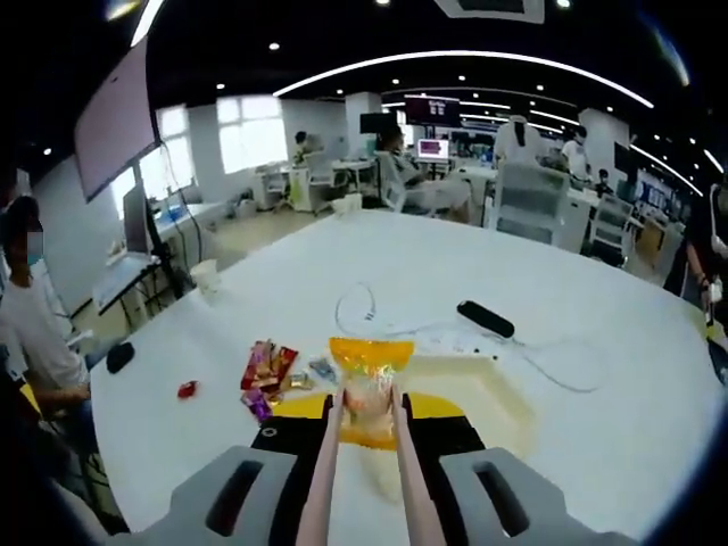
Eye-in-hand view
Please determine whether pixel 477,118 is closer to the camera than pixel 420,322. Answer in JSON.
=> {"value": false}
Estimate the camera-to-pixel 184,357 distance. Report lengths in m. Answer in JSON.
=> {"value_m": 0.35}
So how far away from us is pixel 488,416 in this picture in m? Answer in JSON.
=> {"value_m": 0.24}
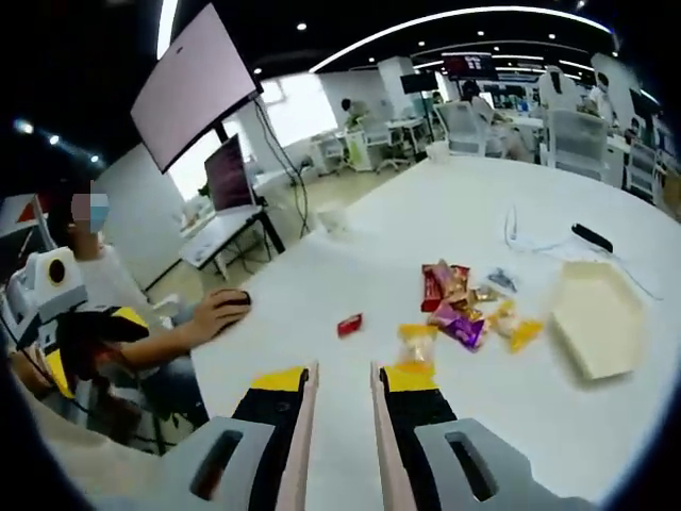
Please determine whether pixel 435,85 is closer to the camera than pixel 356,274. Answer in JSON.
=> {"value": false}
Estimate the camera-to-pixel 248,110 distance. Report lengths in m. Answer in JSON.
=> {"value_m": 3.49}
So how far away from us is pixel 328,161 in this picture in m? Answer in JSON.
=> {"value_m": 4.30}
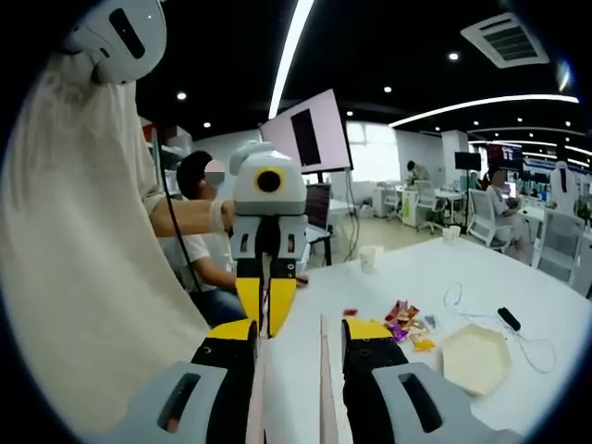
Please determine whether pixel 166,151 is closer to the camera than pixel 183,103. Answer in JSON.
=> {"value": true}
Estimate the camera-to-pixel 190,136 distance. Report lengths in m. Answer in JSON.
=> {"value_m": 2.75}
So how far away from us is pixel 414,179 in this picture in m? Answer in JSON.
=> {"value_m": 3.59}
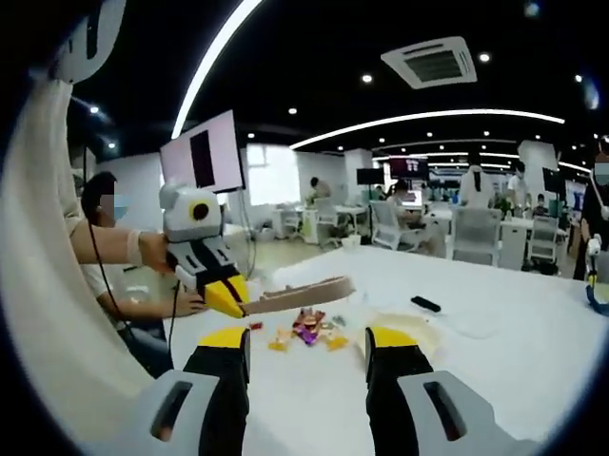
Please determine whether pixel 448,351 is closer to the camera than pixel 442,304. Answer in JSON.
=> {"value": true}
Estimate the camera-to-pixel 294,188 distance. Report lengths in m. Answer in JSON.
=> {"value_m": 5.78}
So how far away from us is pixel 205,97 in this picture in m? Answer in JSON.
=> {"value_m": 2.39}
